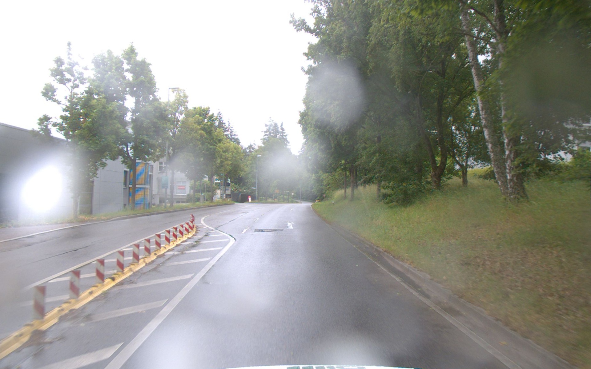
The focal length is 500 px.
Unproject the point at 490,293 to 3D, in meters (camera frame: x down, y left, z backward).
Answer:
(1.38, -2.46, -6.42)

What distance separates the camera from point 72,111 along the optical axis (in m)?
22.2

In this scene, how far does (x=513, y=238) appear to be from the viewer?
968 centimetres

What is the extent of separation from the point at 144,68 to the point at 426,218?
21.0 m

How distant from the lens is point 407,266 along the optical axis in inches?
363

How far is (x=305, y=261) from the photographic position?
35.1ft

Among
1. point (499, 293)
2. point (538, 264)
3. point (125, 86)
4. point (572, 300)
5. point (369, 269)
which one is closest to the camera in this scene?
point (572, 300)

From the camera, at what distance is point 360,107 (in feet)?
83.8

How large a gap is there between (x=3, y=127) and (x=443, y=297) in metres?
29.0

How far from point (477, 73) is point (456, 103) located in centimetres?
518

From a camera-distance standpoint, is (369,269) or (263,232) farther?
(263,232)

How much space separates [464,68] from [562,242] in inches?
451

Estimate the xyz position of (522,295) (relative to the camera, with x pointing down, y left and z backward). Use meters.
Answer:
(1.35, -2.76, -6.18)

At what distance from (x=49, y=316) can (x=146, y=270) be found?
5.69m

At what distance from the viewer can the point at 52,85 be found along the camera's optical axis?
21.6m

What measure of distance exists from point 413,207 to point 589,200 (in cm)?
879

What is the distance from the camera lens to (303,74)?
2111cm

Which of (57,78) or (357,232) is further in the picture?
(57,78)

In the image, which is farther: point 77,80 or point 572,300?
point 77,80

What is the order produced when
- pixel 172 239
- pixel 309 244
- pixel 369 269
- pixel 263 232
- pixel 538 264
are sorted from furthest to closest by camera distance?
pixel 263 232
pixel 309 244
pixel 172 239
pixel 369 269
pixel 538 264

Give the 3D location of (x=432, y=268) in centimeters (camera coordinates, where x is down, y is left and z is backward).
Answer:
(140, -225, -844)

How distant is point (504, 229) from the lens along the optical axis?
35.9 feet

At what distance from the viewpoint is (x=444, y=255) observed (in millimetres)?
9318
